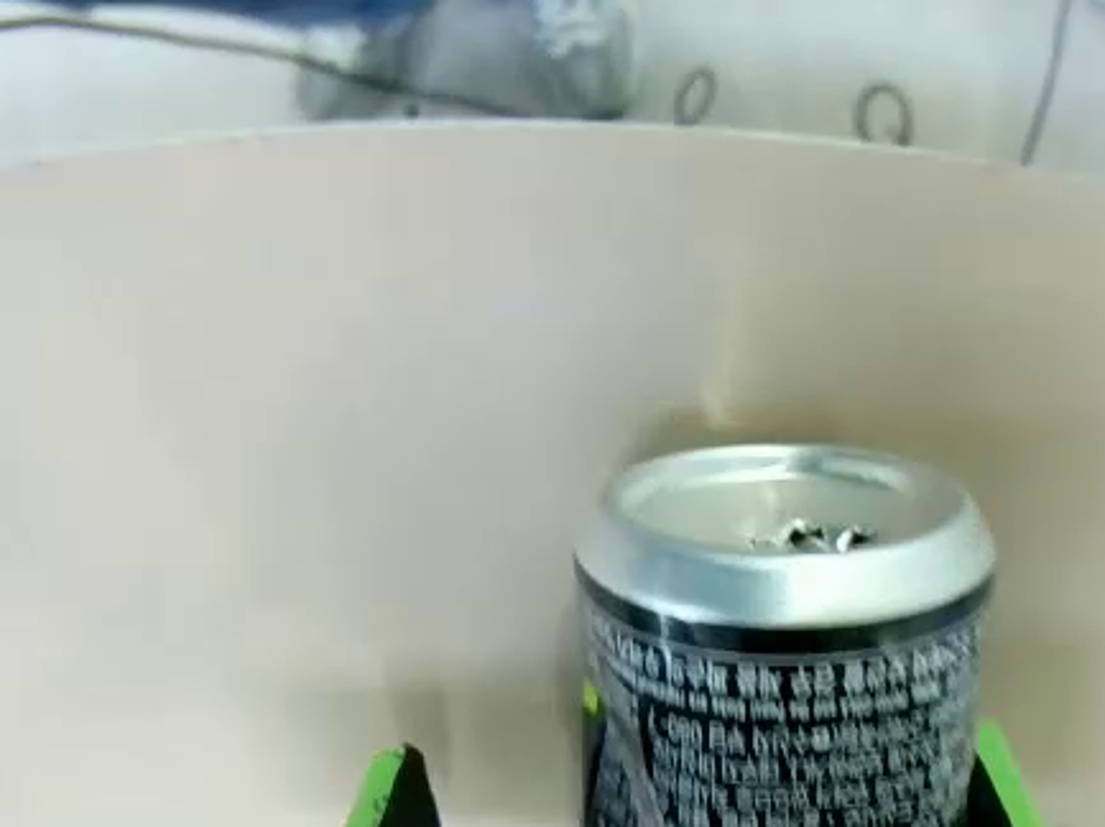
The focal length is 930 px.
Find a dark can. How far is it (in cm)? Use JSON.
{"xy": [782, 598], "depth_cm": 9.3}
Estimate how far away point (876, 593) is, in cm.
9.4
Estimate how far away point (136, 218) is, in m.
0.124
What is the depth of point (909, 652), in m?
0.095
